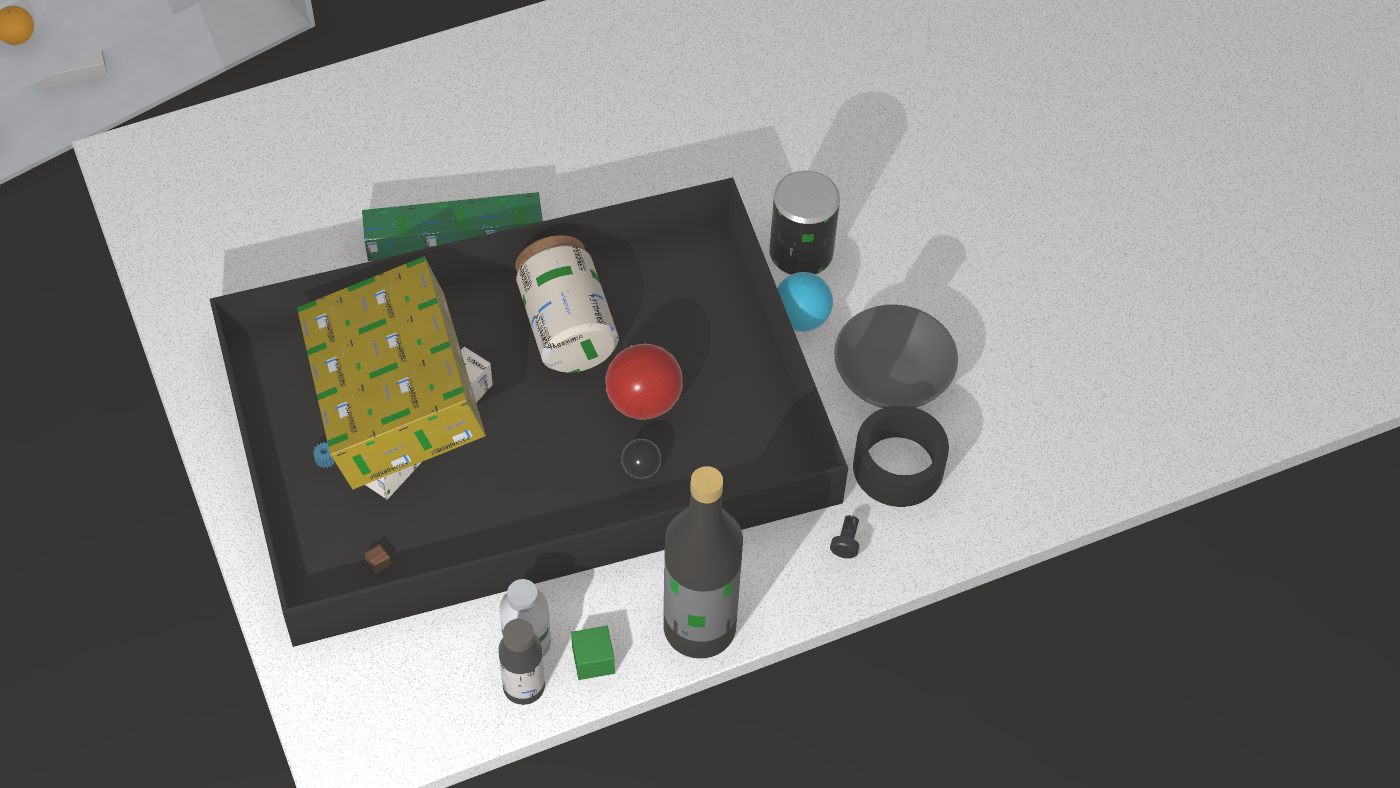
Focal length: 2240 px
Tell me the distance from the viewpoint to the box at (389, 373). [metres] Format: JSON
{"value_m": 2.34}
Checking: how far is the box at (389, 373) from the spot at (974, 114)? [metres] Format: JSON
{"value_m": 0.81}
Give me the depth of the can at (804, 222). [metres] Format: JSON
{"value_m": 2.48}
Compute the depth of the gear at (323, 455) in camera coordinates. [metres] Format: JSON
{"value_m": 2.41}
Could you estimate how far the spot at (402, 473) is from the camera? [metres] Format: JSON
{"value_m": 2.40}
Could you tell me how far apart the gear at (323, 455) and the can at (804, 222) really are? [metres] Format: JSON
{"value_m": 0.58}
